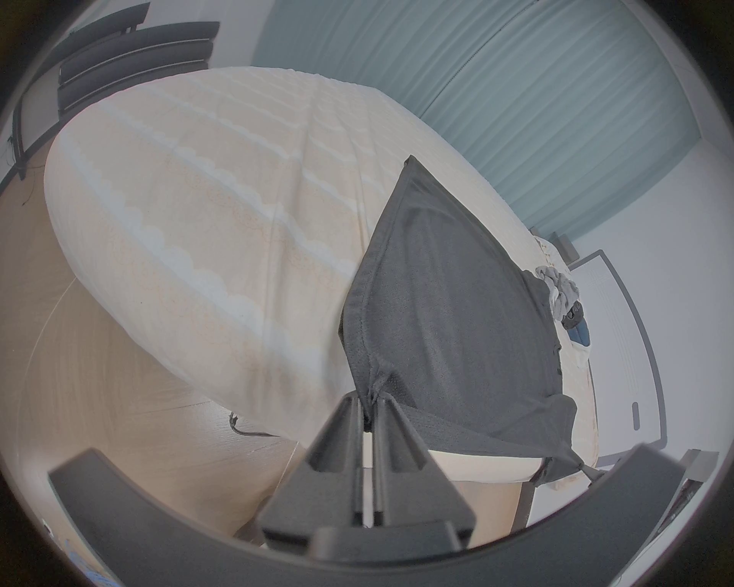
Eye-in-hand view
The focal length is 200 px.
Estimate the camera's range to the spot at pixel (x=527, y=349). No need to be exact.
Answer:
It's 11 inches away.
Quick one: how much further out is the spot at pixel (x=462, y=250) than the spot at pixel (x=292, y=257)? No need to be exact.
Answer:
About 6 inches further away.
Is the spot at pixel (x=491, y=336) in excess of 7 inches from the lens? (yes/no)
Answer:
yes
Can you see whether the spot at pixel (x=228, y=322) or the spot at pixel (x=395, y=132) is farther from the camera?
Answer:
The spot at pixel (x=395, y=132) is farther.
